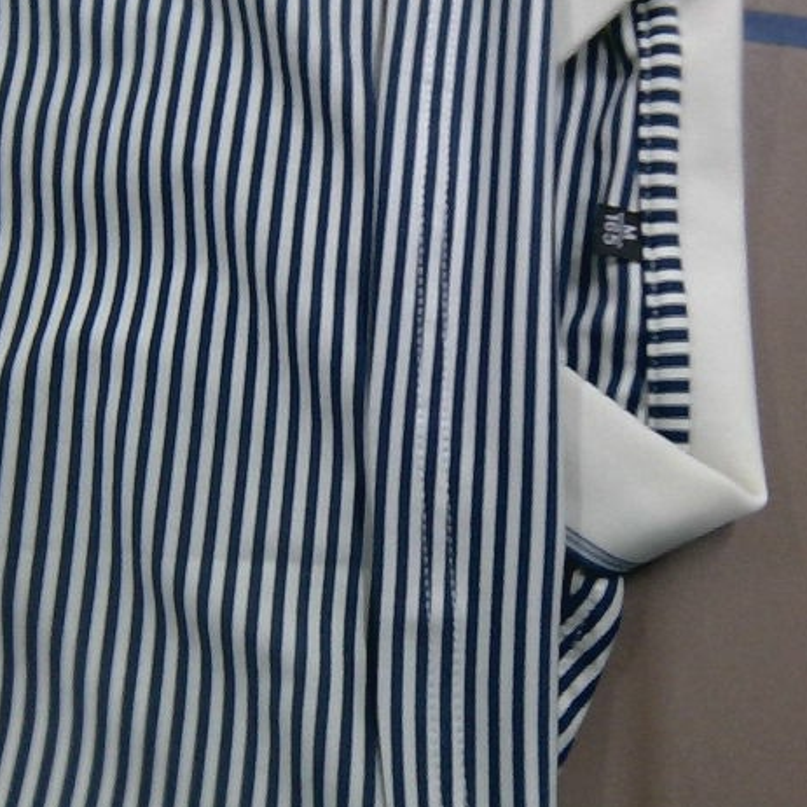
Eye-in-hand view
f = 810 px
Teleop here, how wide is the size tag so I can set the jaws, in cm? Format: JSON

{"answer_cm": 1.3}

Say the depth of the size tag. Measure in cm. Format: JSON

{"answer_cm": 21.7}

